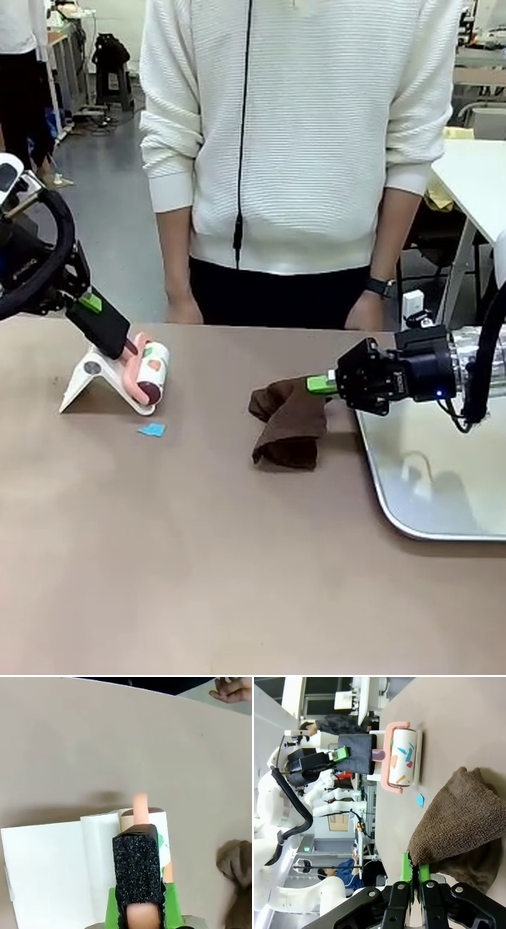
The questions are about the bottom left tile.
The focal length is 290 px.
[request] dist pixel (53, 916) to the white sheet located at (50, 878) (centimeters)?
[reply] 3 cm
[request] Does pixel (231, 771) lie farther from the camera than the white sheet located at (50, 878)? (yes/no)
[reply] yes
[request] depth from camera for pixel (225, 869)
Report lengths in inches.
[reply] 15 in
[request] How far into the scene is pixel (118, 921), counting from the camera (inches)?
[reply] 5 in
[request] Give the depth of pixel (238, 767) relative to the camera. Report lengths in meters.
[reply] 0.42 m
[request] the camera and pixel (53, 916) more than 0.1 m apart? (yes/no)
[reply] yes
